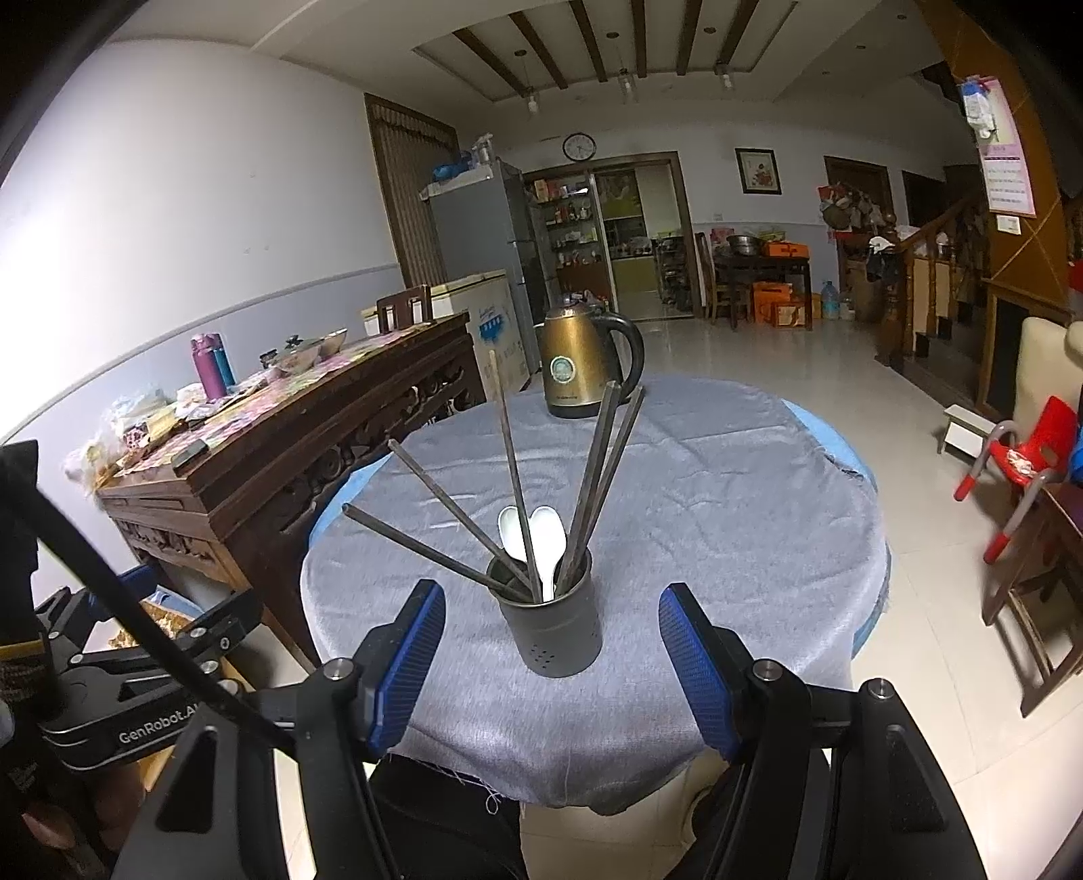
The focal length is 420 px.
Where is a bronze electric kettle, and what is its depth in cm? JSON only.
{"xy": [581, 359], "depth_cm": 76.3}
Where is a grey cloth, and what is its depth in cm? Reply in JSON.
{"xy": [727, 499], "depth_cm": 49.5}
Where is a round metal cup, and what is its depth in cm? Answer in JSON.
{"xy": [558, 637], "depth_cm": 30.1}
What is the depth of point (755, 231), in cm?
370.3
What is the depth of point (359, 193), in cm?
200.4
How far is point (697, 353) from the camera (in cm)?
309.8
